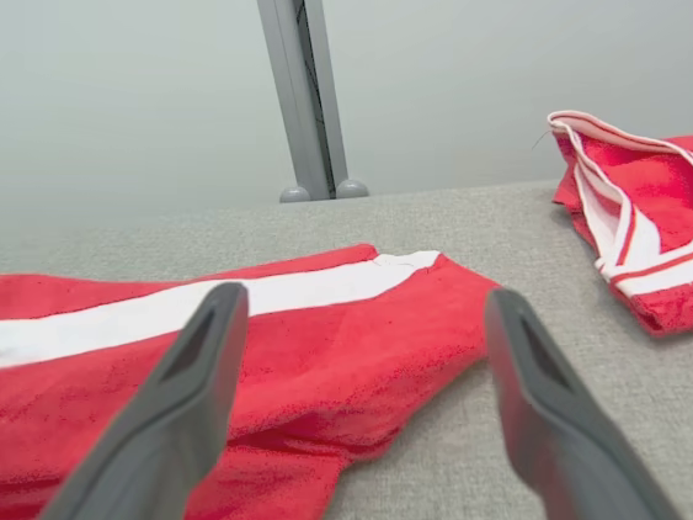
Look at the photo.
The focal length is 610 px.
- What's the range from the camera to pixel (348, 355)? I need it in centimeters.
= 24.5
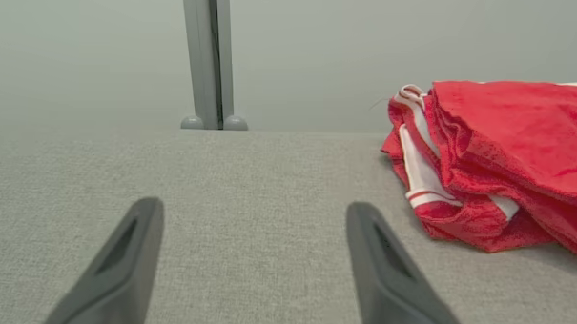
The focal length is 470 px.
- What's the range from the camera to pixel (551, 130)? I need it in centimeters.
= 32.5
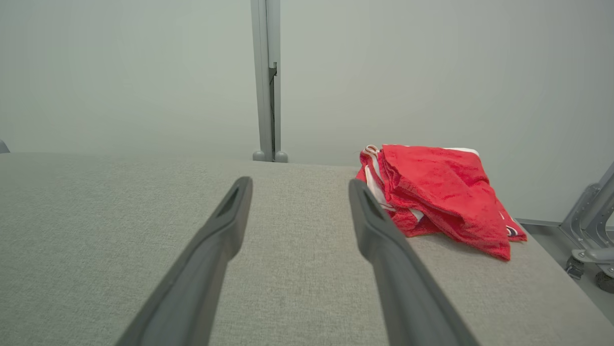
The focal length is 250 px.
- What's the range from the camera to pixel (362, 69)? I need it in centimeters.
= 62.2
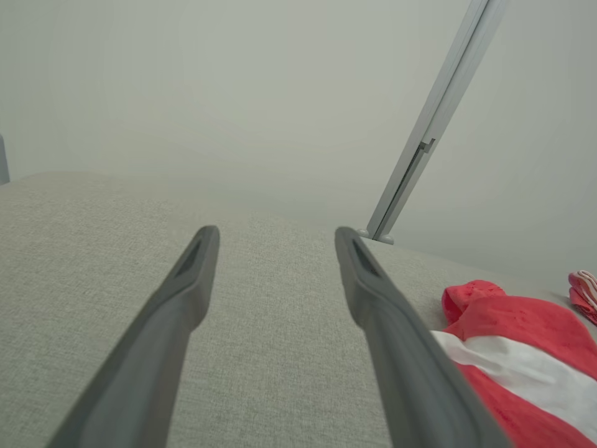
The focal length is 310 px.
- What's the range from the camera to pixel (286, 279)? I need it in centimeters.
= 33.5
